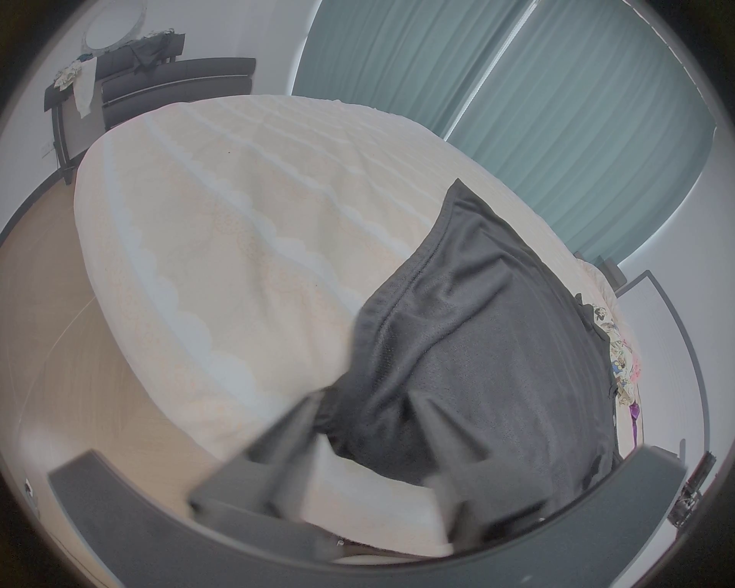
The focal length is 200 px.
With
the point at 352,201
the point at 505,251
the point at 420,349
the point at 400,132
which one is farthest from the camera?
the point at 400,132

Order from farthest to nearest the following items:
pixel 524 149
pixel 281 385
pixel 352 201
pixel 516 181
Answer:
1. pixel 516 181
2. pixel 524 149
3. pixel 352 201
4. pixel 281 385

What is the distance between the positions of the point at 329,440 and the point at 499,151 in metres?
1.792

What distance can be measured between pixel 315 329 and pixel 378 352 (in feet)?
0.119

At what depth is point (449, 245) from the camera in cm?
19.9

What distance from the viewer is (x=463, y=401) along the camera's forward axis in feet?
0.395

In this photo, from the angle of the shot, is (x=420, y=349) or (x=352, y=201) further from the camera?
(x=352, y=201)

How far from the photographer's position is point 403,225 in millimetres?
194

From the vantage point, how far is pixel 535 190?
1.093m

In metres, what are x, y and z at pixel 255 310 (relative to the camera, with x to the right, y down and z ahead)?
(-0.057, 0.008, 0.094)

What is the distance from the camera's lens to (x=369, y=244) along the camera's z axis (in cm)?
15.6

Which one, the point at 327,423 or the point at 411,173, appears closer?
the point at 327,423

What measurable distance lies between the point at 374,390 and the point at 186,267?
0.417 ft

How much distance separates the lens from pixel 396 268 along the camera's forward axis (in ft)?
0.503

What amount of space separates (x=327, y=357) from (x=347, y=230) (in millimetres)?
103

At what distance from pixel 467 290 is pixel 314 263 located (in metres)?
0.132

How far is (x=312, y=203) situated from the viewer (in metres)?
0.158

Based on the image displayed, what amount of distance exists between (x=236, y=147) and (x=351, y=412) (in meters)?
0.280

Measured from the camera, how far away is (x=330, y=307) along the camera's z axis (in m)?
0.112

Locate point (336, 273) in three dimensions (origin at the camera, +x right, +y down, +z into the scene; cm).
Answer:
(-1.9, -1.4, 12.7)

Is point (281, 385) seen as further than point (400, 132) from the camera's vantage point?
No

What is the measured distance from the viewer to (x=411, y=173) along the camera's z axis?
30.1cm

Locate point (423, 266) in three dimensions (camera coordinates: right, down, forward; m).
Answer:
(0.047, -0.023, 0.158)
